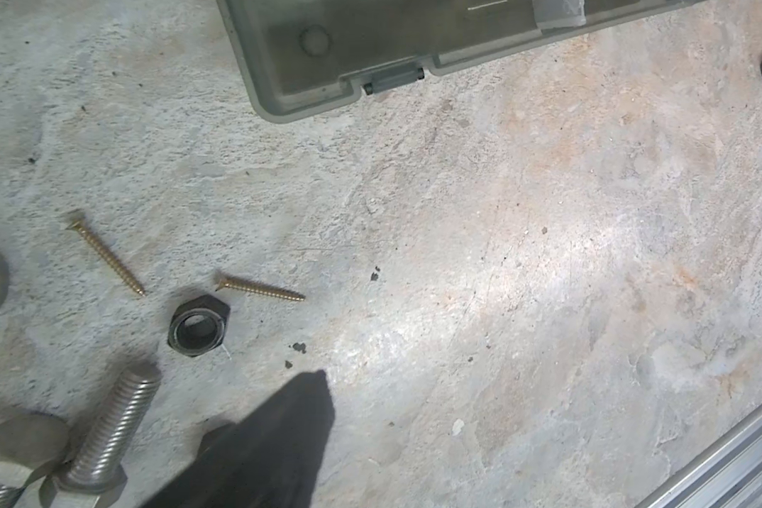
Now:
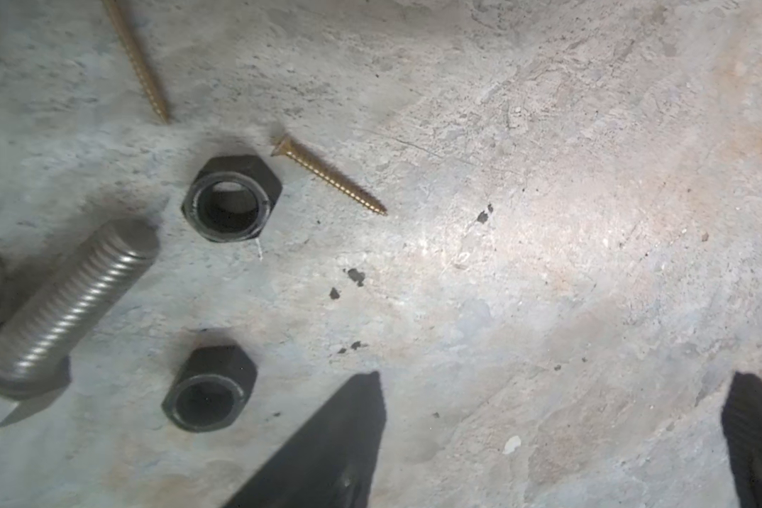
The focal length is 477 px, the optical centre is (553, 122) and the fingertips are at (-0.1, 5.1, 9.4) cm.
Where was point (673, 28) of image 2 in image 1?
[460, 109]
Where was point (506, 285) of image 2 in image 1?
[409, 315]
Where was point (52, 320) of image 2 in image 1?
[106, 439]
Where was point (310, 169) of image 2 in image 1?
[244, 290]
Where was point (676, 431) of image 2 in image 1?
[584, 373]
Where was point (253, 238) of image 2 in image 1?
[219, 345]
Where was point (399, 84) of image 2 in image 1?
[286, 215]
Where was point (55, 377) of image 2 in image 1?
[117, 477]
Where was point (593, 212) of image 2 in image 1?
[453, 244]
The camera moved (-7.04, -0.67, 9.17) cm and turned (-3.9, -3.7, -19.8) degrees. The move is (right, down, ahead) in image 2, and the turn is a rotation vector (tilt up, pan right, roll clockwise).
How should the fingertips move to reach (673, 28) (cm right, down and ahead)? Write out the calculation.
Match in image 1: (460, 109)
Lens distortion: small
With the camera's turn undone = (460, 109) rotated by (3.9, 3.7, 19.8) degrees = (506, 52)
Shift in x = 506 - 673 = -167 px
Pixels from centre = 506 - 553 = -47 px
Depth = (focal length × move right - pixels from centre × move ahead) / shift = (477 × (-7.04) - (-47) × 9.17) / (-167) = (-3358.08 - (-430.99)) / (-167) = -2927.09 / (-167) = 17.5 cm
Right of the camera = (x - centre x) × depth / focal length = (673 - 553) × 17.5 / 477 = 4.4 cm
Down from the camera = (y - centre y) × depth / focal length = (28 - 122) × 17.5 / 477 = -3.4 cm
From the fingertips = (right, down, depth) - fingertips = (4.4, -3.4, 17.5) - (-0.1, 5.1, 9.4) = (4.5, -8.5, 8.1) cm
Between the fingers? no
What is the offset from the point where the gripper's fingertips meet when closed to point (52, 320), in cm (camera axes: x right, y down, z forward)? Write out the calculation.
Match in image 1: (106, 439)
Lens distortion: small, but non-square pixels can throw off triangulation
Depth ≈ 12.2 cm
Right of the camera ≈ -12.9 cm
Down from the camera ≈ 4.7 cm
From the fingertips = (right, down, depth) - fingertips = (-12.9, 4.7, 12.2) - (-0.1, 5.1, 9.4) = (-12.8, -0.4, 2.8) cm
Between the fingers? no
